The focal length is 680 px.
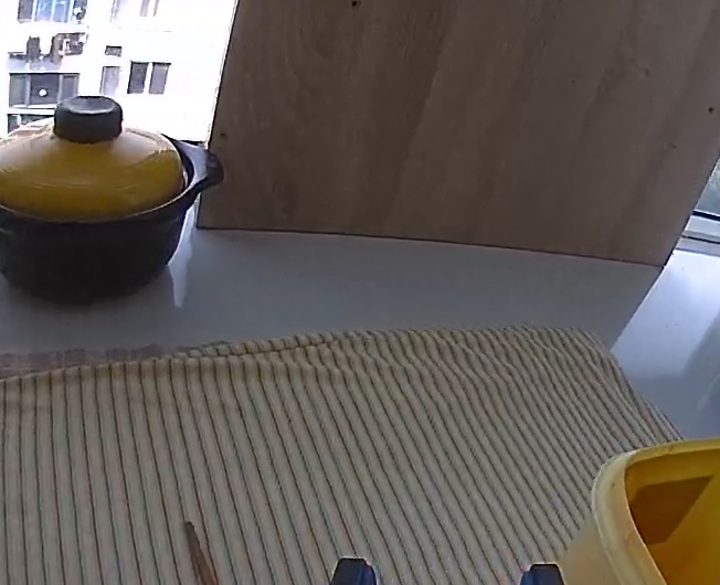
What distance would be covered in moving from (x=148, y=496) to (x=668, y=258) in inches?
26.46

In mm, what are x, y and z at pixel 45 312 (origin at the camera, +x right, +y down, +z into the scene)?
(-215, 7, 432)

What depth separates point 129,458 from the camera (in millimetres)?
347

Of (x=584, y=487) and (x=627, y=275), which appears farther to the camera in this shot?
(x=627, y=275)

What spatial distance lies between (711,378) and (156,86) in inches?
23.14

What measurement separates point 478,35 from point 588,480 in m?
0.366

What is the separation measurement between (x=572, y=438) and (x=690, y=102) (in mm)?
413

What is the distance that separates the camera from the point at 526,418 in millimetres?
458

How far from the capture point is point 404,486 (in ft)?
1.248

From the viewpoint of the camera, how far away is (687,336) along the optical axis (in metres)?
0.645

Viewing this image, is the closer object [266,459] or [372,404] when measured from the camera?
[266,459]

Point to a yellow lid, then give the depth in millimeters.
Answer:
[83,199], 404 millimeters

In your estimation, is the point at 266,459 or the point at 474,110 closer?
the point at 266,459

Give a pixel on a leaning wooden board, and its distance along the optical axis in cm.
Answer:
(498, 22), 53.8 cm

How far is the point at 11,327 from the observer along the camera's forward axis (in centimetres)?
41.2

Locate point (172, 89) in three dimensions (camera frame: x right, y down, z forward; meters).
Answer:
(-0.173, -0.189, 0.591)

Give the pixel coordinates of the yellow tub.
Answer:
(718,565)

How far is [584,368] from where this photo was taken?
0.523 meters

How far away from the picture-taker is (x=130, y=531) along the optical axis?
1.016ft

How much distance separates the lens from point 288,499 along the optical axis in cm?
35.3
